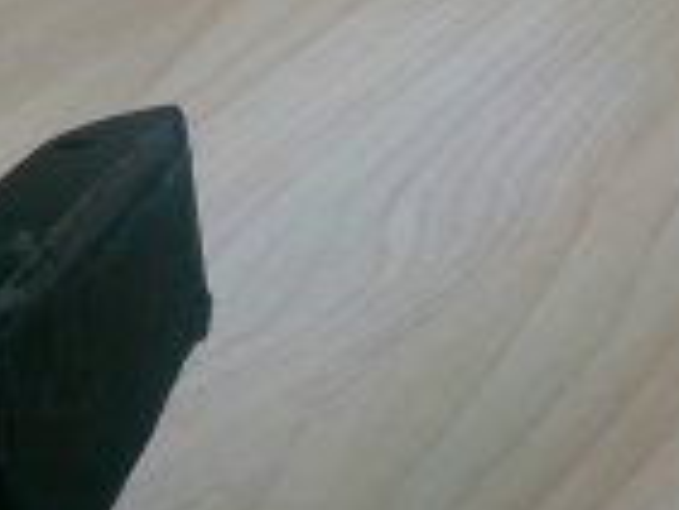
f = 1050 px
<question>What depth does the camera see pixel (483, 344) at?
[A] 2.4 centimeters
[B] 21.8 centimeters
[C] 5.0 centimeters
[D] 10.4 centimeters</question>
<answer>B</answer>
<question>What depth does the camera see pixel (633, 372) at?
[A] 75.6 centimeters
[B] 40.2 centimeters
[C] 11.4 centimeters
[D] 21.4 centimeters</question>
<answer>D</answer>
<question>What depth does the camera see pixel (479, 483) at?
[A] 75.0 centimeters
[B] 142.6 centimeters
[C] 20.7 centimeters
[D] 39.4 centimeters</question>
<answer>C</answer>
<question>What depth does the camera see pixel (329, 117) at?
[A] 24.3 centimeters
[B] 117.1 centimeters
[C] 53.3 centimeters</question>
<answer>A</answer>
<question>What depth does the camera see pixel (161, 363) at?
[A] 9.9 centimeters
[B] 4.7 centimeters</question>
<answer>A</answer>
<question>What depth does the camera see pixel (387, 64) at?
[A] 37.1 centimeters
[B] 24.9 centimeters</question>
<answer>B</answer>
